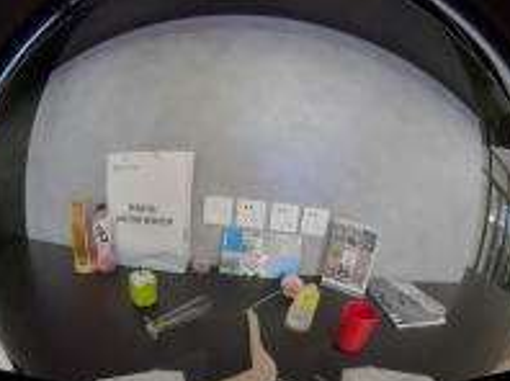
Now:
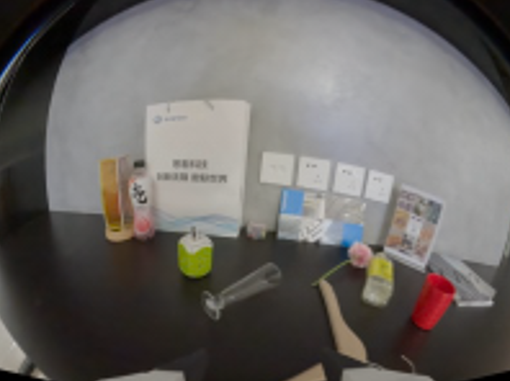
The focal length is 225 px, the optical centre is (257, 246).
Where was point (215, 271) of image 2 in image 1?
[160, 302]
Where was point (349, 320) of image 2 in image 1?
[266, 343]
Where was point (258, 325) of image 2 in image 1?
[188, 346]
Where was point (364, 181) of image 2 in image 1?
[299, 218]
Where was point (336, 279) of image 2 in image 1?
[264, 309]
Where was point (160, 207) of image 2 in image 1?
[119, 244]
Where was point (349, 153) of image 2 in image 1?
[284, 193]
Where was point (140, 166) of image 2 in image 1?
[102, 208]
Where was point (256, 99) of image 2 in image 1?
[201, 146]
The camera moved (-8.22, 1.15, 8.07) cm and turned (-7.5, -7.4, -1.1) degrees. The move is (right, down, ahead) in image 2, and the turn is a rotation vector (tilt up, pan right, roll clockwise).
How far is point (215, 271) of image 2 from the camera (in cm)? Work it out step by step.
Same point in image 1: (160, 302)
Lens distortion: too large to triangulate
Depth by eye ≈ 44.8 cm
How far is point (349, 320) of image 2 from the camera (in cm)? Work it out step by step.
Same point in image 1: (266, 343)
Lens distortion: too large to triangulate
Depth by eye ≈ 34.6 cm
